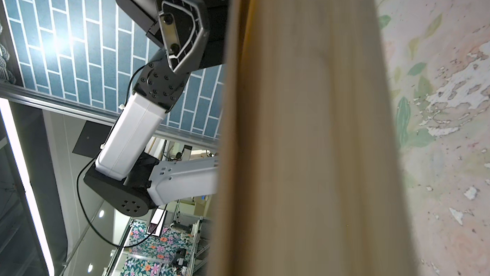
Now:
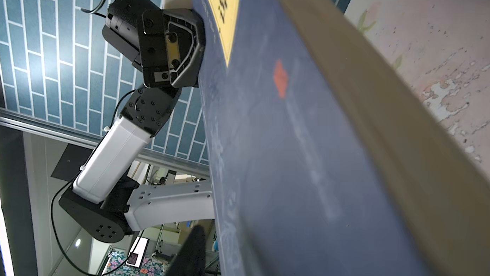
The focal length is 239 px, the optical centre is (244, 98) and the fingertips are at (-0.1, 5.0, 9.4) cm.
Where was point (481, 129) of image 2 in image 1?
out of view
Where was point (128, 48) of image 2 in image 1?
[143, 18]
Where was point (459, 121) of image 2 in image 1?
out of view
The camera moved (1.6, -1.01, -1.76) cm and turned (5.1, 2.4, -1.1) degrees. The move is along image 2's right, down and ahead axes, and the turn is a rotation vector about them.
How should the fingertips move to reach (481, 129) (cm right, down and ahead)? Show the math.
In image 1: out of view, so can't triangulate
Depth by eye ≈ 21.9 cm
Right of the camera ≈ 21.7 cm
Down from the camera ≈ 2.5 cm
From the fingertips = (right, down, depth) − fingertips = (21.7, 2.5, 21.9) − (-0.1, 5.0, 9.4) = (21.8, -2.5, 12.5) cm
If I closed now, would that point be between the fingertips? no
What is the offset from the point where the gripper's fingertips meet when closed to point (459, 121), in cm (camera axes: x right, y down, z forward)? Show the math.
In image 1: out of view, so can't triangulate
Depth by eye ≈ 23.9 cm
Right of the camera ≈ 21.5 cm
Down from the camera ≈ 2.1 cm
From the fingertips = (right, down, depth) − fingertips = (21.5, 2.1, 23.9) − (-0.1, 5.0, 9.4) = (21.6, -2.9, 14.5) cm
If I closed now, would that point be between the fingertips? no
